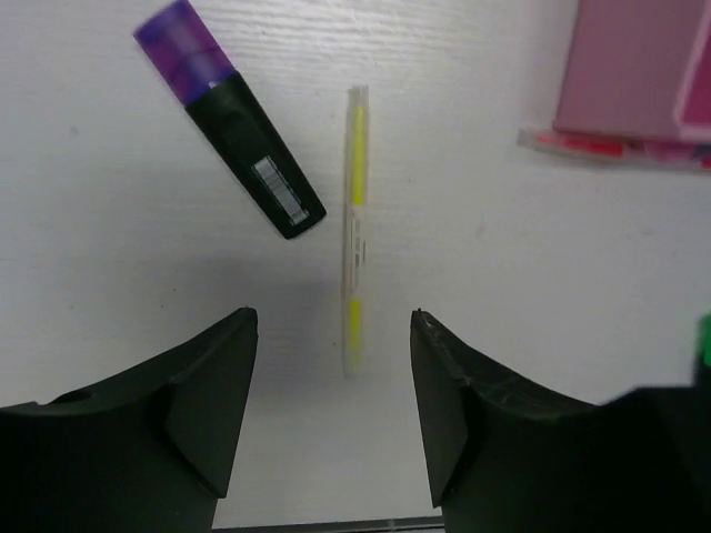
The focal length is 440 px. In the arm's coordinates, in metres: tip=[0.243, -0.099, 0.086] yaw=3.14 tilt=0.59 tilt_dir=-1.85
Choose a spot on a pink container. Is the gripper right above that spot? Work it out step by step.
Pink container: pixel (638, 78)
Going straight down, the gripper lands at: (310, 256)
Offset right in the image ≈ 0.122 m
Offset up in the image ≈ 0.080 m
Image right, in the arm's axes = (cos(yaw), sin(yaw)) = (cos(3.14), sin(3.14)) = (-1.000, 0.002)
Image up, in the arm's axes = (-sin(yaw), cos(yaw)) = (-0.002, -1.000)
Move = offset right × image right + offset up × image up = 0.122 × (-1.000, 0.002) + 0.080 × (-0.002, -1.000) = (-0.122, -0.080) m
Target = tip + move = (0.243, -0.099) + (-0.122, -0.080) = (0.121, -0.179) m
Length of the move = √((-0.122)² + (-0.080)²) = 0.146 m
Lined up (within 0.02 m)? 0.146 ≥ 0.02, so no
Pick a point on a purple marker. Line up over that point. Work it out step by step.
Purple marker: pixel (176, 41)
Going straight down, the gripper lands at: (310, 256)
Offset right in the image ≈ -0.052 m
Offset up in the image ≈ 0.095 m
Image right, in the arm's axes = (cos(yaw), sin(yaw)) = (cos(3.14), sin(3.14)) = (-1.000, 0.002)
Image up, in the arm's axes = (-sin(yaw), cos(yaw)) = (-0.002, -1.000)
Move = offset right × image right + offset up × image up = -0.052 × (-1.000, 0.002) + 0.095 × (-0.002, -1.000) = (0.052, -0.095) m
Target = tip + move = (0.243, -0.099) + (0.052, -0.095) = (0.295, -0.194) m
Length of the move = √(0.052² + (-0.095)²) = 0.108 m
Lined up before moving (within 0.02 m)? 0.108 ≥ 0.02, so no
